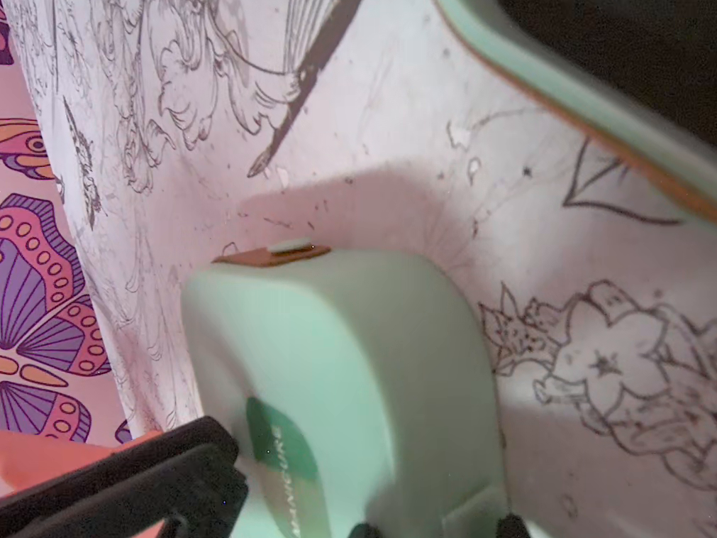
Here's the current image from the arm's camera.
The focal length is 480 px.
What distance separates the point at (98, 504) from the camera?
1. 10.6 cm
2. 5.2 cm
1
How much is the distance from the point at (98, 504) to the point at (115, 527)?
0.6 cm
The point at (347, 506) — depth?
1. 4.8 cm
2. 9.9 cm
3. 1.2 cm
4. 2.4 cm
2
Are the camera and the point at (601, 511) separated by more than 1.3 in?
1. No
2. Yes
2
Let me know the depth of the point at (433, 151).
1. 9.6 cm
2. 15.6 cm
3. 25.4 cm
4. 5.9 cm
1
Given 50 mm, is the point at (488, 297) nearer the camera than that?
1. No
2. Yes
1
